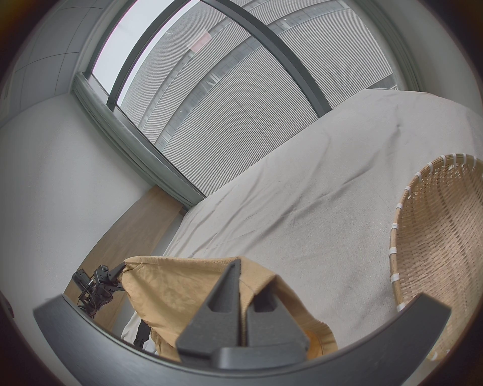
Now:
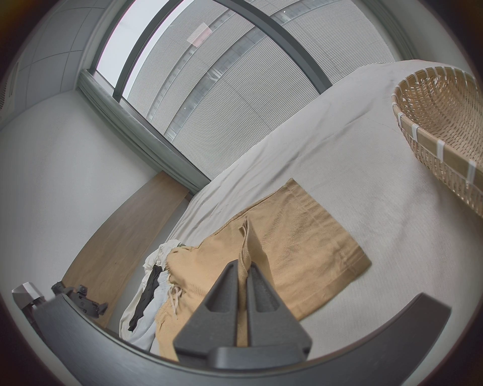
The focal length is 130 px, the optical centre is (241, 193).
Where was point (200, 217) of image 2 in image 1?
[195, 244]
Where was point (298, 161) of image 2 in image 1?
[292, 216]
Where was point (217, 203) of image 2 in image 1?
[212, 234]
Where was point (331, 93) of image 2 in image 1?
[331, 122]
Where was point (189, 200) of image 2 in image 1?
[182, 216]
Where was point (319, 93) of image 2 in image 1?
[318, 116]
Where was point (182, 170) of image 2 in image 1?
[176, 186]
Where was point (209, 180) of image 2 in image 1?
[203, 196]
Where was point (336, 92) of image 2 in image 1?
[336, 122]
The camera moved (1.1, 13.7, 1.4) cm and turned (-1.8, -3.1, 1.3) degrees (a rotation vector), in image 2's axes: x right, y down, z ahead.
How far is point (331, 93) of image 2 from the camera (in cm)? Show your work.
Match in image 1: (331, 122)
Lens distortion: too large to triangulate
Depth ≈ 51.5 cm
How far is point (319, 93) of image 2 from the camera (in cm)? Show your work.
Match in image 1: (318, 116)
Lens distortion: too large to triangulate
Depth ≈ 78.7 cm
